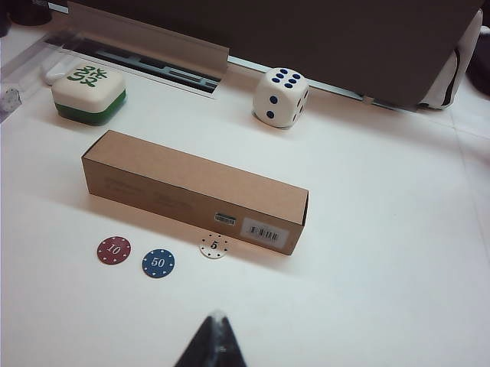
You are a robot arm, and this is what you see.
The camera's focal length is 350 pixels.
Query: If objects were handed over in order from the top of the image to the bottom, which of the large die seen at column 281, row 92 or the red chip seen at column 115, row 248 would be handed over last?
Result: the red chip
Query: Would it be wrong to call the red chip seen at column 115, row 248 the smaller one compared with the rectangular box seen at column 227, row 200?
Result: no
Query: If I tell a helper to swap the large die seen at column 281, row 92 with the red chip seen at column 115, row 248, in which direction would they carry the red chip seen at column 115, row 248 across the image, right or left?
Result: right
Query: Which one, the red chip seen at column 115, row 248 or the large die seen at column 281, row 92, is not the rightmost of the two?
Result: the red chip
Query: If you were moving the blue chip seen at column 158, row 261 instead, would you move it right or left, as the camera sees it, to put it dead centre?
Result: right
